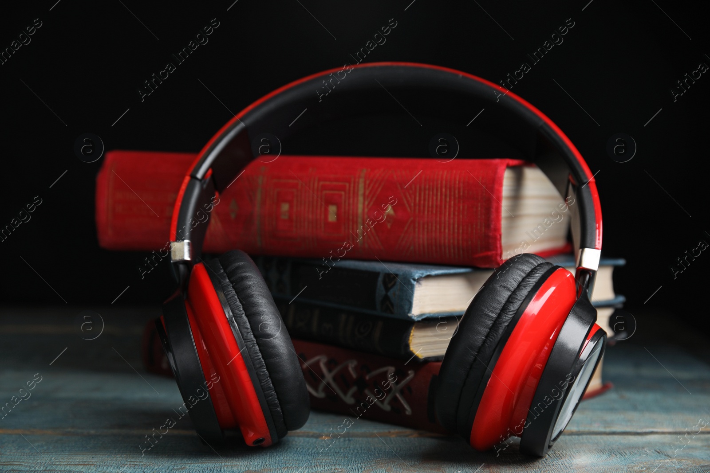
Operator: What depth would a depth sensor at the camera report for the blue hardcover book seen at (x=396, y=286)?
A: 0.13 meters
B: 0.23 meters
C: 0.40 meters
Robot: C
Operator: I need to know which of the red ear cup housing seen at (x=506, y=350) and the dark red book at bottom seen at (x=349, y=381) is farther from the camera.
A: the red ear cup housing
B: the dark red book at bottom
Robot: B
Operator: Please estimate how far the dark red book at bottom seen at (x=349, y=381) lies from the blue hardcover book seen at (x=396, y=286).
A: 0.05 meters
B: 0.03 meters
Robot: A
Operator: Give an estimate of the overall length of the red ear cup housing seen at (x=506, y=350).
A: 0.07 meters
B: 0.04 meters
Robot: A
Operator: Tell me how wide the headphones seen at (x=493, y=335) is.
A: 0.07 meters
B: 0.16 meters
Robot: B
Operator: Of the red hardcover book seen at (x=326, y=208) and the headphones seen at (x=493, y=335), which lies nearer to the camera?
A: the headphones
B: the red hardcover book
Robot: A
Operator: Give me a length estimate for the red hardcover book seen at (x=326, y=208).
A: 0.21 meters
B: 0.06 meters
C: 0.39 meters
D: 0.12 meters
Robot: A
